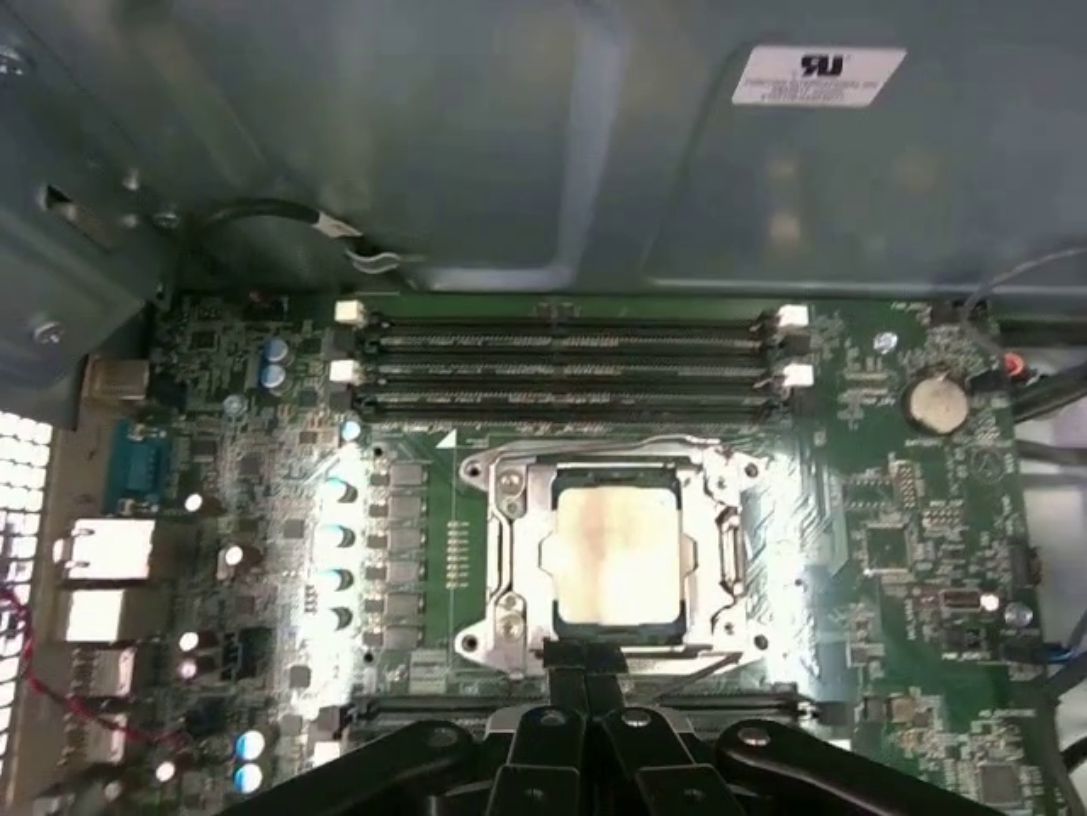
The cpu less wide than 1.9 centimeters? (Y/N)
N
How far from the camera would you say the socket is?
22.1 centimeters
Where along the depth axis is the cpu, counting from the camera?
21.8 centimeters
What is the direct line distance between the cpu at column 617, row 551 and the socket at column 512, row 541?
3.4 centimeters
